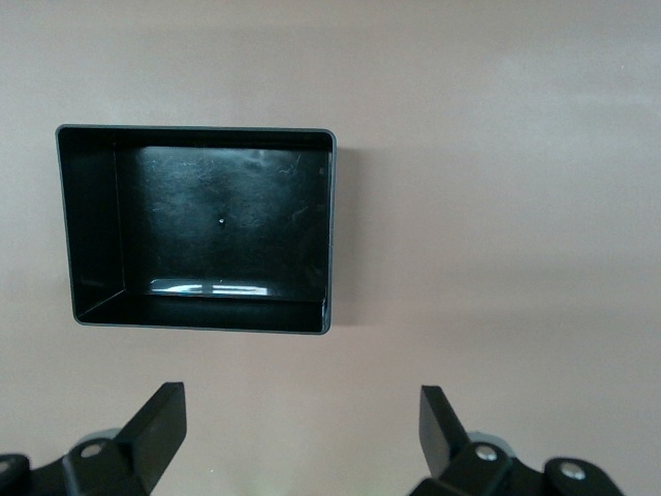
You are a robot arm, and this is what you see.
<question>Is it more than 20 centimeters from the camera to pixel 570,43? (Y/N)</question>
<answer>Y</answer>
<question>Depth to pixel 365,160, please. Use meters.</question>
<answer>0.547 meters</answer>
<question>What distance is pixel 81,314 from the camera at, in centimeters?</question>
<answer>49.4 centimeters</answer>
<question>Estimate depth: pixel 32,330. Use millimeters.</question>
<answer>609 millimeters</answer>
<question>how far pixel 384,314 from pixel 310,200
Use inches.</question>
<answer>7.7 inches</answer>
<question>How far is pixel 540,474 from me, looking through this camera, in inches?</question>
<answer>4.0 inches</answer>
